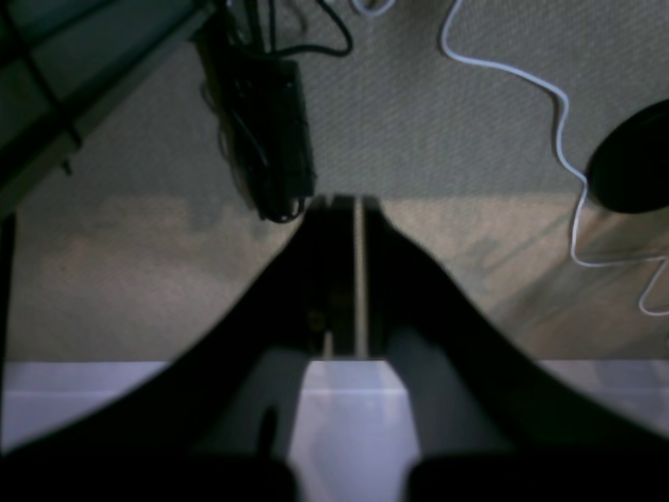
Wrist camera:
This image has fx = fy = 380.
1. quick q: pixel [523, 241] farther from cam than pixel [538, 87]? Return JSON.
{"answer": true}
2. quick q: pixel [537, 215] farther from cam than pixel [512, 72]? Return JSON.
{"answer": true}
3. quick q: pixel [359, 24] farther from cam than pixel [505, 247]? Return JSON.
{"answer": false}
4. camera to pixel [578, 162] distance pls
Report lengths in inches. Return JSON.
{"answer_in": 23.8}
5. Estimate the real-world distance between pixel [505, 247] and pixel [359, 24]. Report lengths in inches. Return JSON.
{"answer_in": 18.9}
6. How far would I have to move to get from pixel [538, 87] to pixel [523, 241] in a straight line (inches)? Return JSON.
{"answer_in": 11.7}
